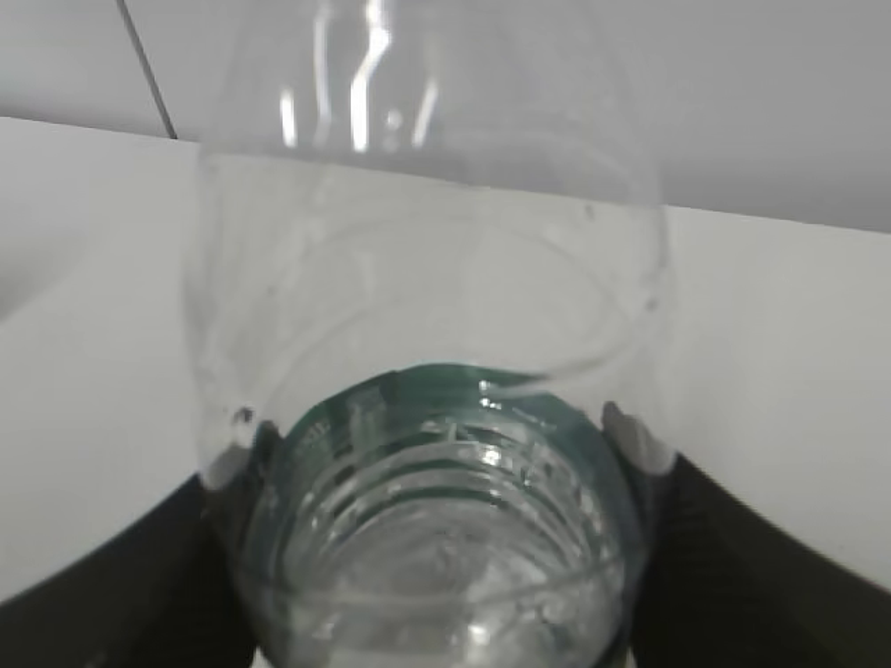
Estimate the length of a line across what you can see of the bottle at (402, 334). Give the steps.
Real span: about 18.3 cm
Edges: (190, 334), (666, 334)
Span in pixels = 666 - 190 = 476 px
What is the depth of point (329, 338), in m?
0.265
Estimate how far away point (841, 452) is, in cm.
19.1
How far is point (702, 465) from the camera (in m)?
0.194
